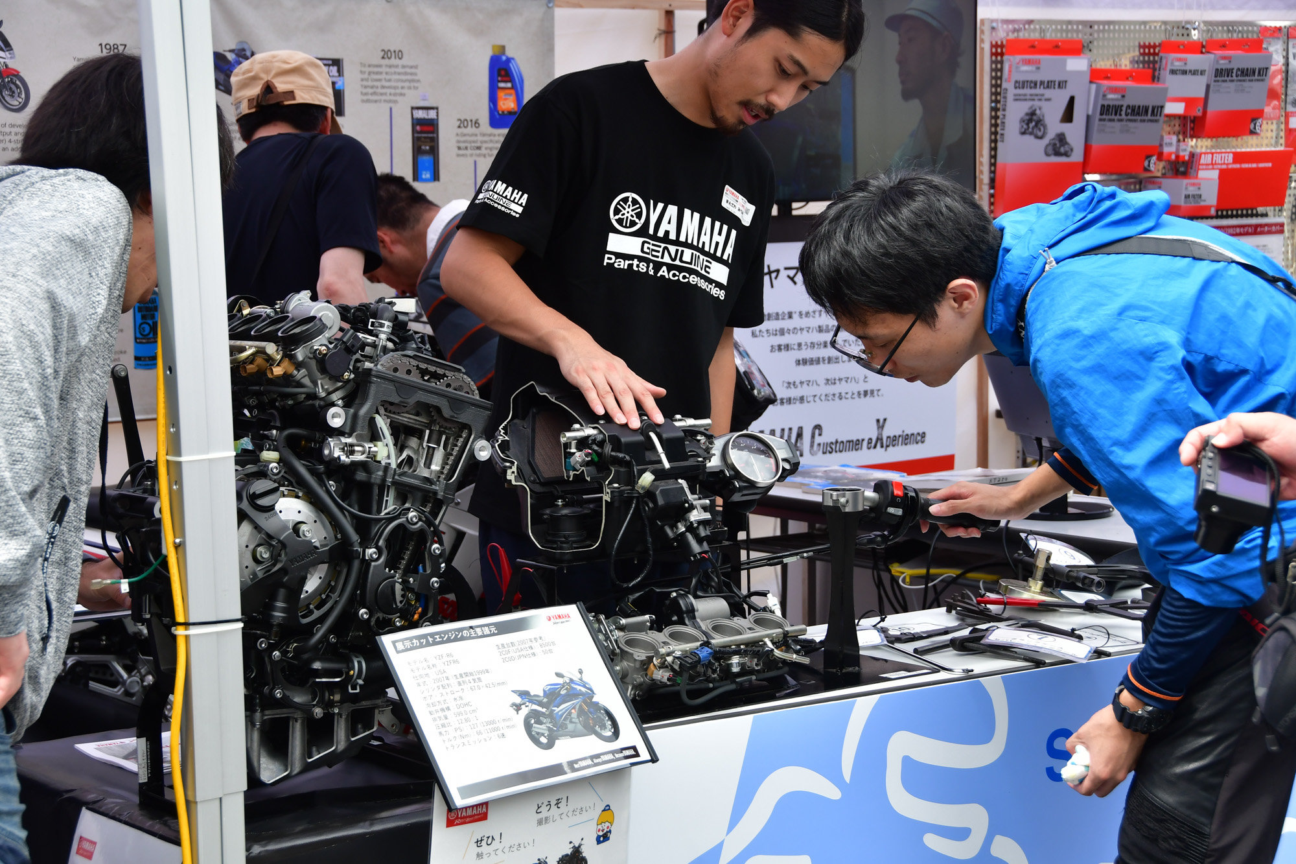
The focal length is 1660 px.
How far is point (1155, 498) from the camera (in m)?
1.997
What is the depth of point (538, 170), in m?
2.677
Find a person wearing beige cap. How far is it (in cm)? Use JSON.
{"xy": [297, 188], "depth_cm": 335.1}
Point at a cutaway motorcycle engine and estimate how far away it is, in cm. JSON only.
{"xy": [338, 515], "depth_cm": 213.6}
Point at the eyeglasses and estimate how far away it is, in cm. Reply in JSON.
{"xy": [868, 354], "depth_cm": 243.6}
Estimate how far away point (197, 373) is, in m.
1.964
